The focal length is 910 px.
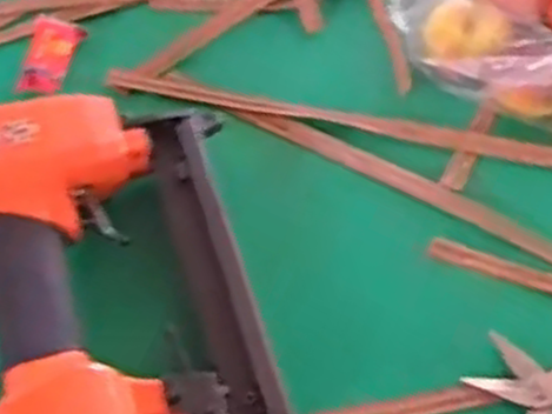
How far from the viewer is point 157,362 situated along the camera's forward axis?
0.465 metres

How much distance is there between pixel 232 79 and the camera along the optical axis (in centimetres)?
56.8

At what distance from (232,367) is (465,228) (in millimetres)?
157

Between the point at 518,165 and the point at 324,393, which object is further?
the point at 518,165

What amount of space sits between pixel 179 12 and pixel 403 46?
14.8 centimetres

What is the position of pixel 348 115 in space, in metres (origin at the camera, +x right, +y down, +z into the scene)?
(0.044, -0.055, 0.545)

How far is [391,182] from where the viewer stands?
1.741 feet

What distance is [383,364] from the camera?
1.589ft

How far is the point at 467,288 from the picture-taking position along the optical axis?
50.5 cm

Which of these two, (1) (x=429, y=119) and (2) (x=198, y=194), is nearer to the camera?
(2) (x=198, y=194)

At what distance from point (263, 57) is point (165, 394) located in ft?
0.729

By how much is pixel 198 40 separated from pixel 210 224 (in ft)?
0.466

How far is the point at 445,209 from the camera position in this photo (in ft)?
1.726

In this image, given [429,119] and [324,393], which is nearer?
[324,393]

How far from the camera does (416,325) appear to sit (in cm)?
49.5

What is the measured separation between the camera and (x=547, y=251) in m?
0.518

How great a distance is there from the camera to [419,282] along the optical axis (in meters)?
0.506

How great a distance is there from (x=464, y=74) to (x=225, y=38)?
0.153 m

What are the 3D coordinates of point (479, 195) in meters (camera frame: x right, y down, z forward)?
(0.119, -0.006, 0.528)

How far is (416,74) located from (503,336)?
0.173m

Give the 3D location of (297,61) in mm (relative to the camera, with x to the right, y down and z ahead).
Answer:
(13, -91, 569)
